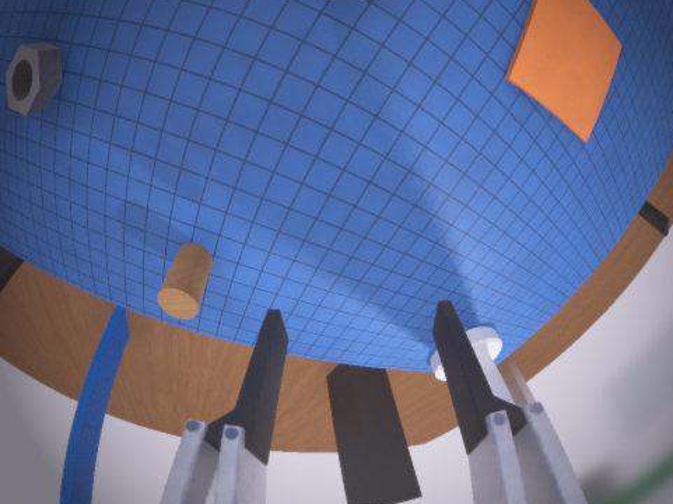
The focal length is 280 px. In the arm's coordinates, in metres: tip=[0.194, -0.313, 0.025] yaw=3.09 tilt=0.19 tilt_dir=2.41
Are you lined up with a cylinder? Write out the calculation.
Cylinder: pixel (185, 282)
Going straight down, the gripper lands at: (341, 244)
Gap right in the picture ≈ -0.091 m
Gap up in the picture ≈ 0.015 m (measured in the arm's xy plane; from this camera angle, the point appears below the landing spot)
Picture right, in the arm's axes = (cos(yaw), sin(yaw)) = (cos(3.09), sin(3.09)) = (-0.999, 0.052)
Picture up, in the arm's axes = (-sin(yaw), cos(yaw)) = (-0.052, -0.999)
Move = gap right × picture right + gap up × picture up = -0.091 × (-0.999, 0.052) + 0.015 × (-0.052, -0.999) = (0.090, -0.020) m
Target = tip + move = (0.194, -0.313) + (0.090, -0.020) = (0.284, -0.333) m
Distance to move = √(0.090² + (-0.020)²) = 0.092 m
Lined up (within 0.02 m)? 0.092 ≥ 0.02, so no
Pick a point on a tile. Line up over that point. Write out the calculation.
Tile: pixel (565, 56)
Going straight down, the gripper lands at: (341, 244)
Gap right in the picture ≈ 0.154 m
Gap up in the picture ≈ 0.131 m
Picture right, in the arm's axes = (cos(yaw), sin(yaw)) = (cos(3.09), sin(3.09)) = (-0.999, 0.052)
Picture up, in the arm's axes = (-sin(yaw), cos(yaw)) = (-0.052, -0.999)
Move = gap right × picture right + gap up × picture up = 0.154 × (-0.999, 0.052) + 0.131 × (-0.052, -0.999) = (-0.161, -0.123) m
Target = tip + move = (0.194, -0.313) + (-0.161, -0.123) = (0.033, -0.436) m
Distance to move = √((-0.161)² + (-0.123)²) = 0.203 m
Lined up already (within 0.02 m)? 0.203 ≥ 0.02, so no
